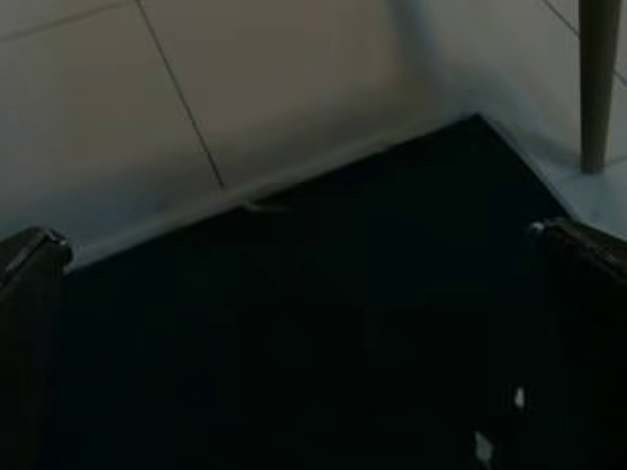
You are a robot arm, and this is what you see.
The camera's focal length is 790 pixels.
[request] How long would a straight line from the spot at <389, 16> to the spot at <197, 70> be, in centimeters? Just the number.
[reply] 29.2
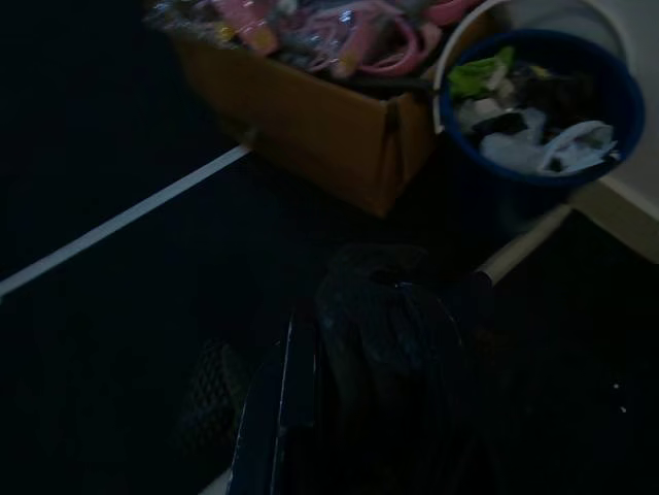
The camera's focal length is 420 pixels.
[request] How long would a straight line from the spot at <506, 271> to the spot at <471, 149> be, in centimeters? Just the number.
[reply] 28.9
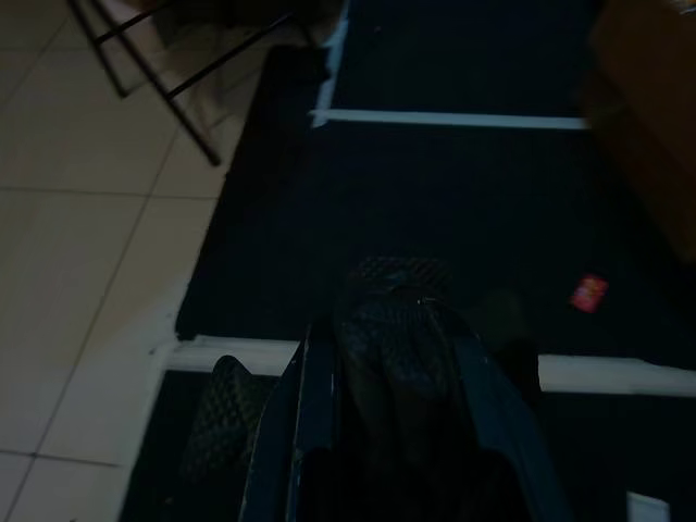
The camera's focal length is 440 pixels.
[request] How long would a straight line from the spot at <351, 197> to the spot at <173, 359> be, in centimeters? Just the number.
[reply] 46.0
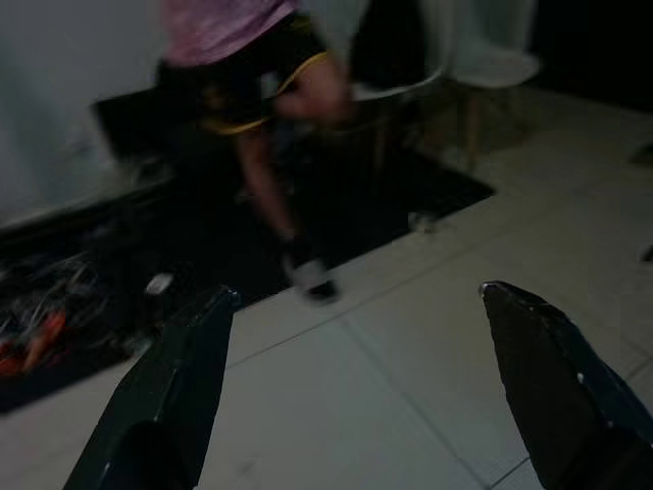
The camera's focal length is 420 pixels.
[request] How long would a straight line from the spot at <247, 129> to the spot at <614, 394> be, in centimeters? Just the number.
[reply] 114.8
